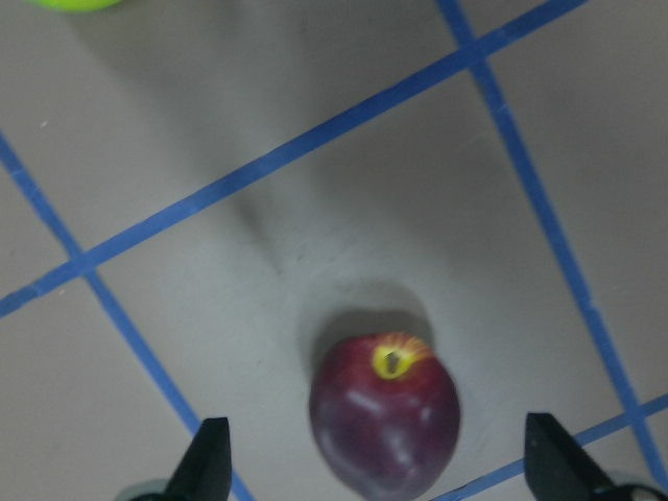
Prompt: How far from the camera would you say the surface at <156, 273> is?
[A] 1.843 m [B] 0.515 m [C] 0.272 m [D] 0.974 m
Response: [C] 0.272 m

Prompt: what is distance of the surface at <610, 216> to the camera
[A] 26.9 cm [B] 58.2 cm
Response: [A] 26.9 cm

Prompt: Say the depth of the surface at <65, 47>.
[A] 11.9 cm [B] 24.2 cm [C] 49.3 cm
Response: [B] 24.2 cm

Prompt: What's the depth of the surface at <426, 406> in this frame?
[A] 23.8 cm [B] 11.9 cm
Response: [A] 23.8 cm

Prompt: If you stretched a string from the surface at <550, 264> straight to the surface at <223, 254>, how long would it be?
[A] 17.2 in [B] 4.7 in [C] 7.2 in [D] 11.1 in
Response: [C] 7.2 in

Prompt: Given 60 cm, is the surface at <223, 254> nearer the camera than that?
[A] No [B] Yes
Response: [B] Yes

